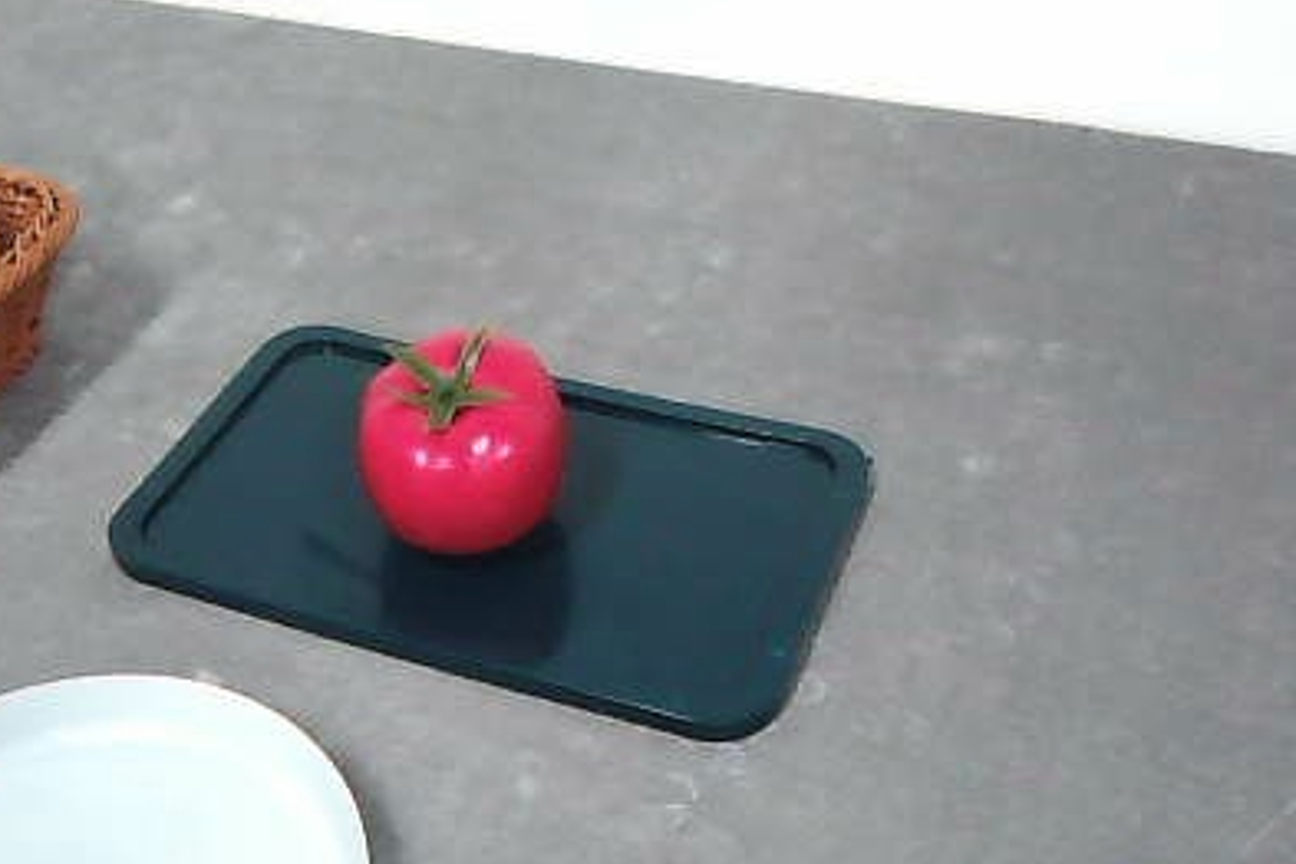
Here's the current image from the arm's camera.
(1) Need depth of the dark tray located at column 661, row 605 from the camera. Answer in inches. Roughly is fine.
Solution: About 21 inches
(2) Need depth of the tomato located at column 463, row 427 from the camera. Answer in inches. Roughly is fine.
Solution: About 20 inches
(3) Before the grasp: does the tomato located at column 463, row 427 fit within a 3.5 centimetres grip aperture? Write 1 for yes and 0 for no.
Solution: 0
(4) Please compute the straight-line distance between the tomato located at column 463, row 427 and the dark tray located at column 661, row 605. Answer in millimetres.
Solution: About 95 millimetres
